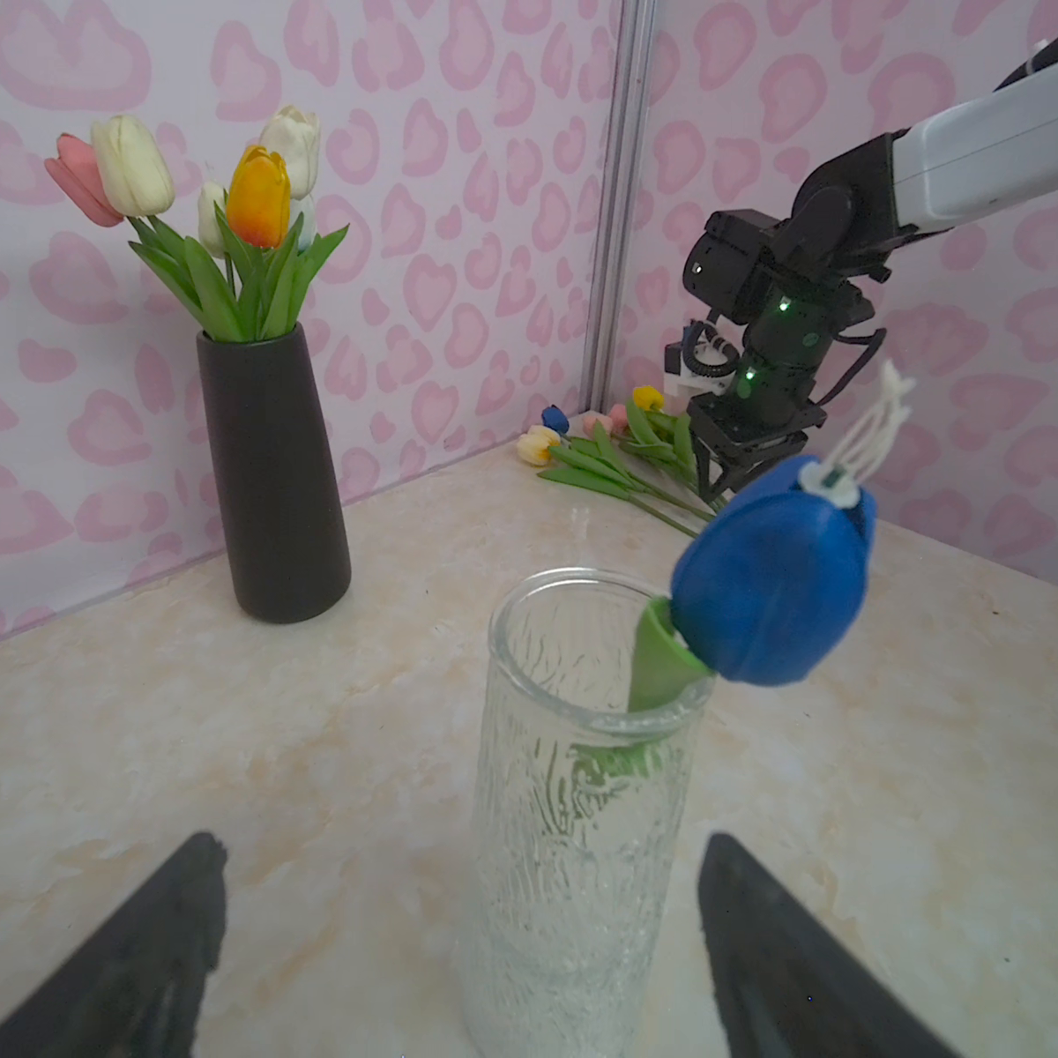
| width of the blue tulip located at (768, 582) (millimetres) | 38 |
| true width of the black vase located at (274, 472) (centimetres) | 8.4 |
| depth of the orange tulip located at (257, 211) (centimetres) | 30.6 |
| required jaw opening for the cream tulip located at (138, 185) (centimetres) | 3.2 |
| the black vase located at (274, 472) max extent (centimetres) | 20.4 |
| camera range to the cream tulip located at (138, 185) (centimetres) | 31.3 |
